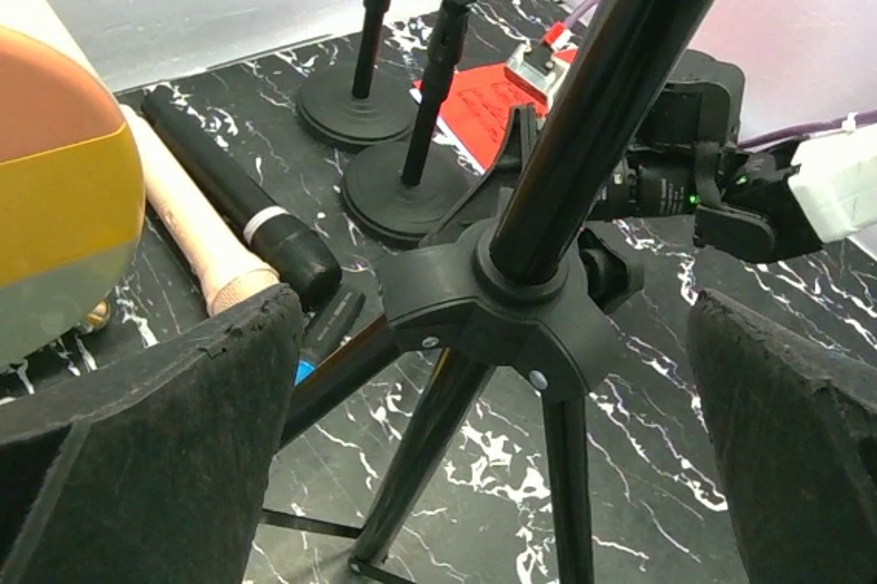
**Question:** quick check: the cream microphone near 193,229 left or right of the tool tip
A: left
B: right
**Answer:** A: left

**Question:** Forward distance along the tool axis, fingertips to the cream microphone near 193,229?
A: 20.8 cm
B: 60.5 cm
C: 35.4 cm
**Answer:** A: 20.8 cm

